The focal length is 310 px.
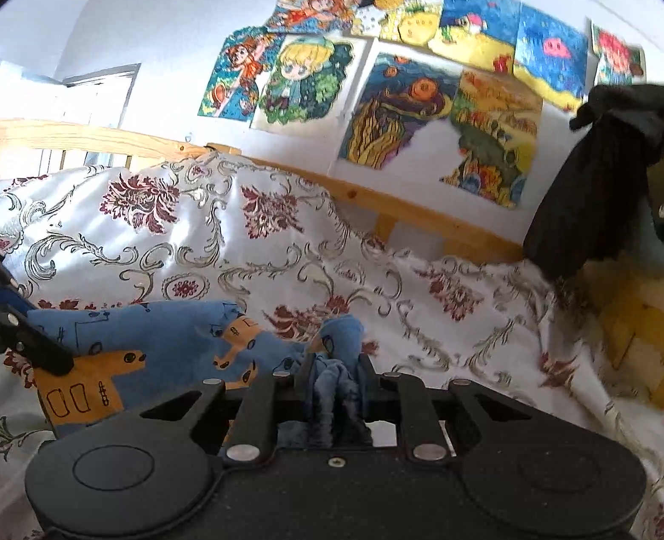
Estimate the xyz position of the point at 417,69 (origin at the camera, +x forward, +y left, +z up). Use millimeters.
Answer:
(779, -248, 592)

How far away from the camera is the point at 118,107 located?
1.082m

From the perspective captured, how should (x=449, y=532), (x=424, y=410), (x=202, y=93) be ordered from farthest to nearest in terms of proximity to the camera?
(x=202, y=93) > (x=424, y=410) > (x=449, y=532)

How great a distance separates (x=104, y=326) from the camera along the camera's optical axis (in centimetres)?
15.5

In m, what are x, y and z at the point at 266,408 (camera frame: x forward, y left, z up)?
(0.077, 0.018, -0.036)

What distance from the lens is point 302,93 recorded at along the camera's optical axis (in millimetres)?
876

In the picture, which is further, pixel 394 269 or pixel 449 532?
pixel 394 269

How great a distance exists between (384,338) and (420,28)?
911mm

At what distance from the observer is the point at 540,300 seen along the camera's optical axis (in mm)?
478

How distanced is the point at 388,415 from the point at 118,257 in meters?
0.434

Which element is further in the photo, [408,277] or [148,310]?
[408,277]

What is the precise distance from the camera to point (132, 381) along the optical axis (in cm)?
15.9

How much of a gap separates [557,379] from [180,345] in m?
0.417

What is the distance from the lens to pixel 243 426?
0.065m

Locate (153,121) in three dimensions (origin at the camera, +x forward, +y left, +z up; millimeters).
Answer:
(1035, 716, 605)

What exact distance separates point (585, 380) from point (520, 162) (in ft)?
2.298

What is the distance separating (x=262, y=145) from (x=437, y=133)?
0.529 m

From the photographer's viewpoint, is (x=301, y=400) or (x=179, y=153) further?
(x=179, y=153)

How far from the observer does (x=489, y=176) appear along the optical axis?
0.784 meters

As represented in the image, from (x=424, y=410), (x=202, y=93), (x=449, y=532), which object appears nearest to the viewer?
(x=449, y=532)

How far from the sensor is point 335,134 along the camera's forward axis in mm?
873

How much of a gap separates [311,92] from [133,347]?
91.9 centimetres

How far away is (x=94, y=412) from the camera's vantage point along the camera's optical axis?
125mm
